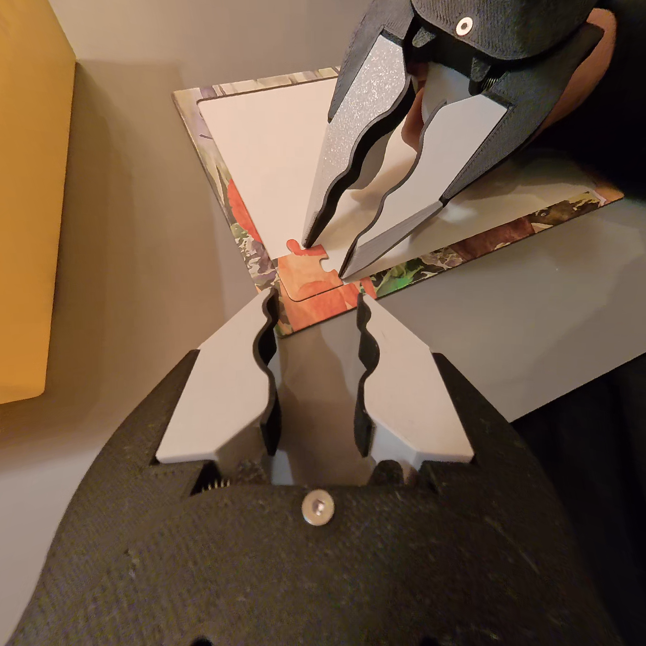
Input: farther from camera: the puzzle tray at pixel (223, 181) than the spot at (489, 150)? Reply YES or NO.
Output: YES
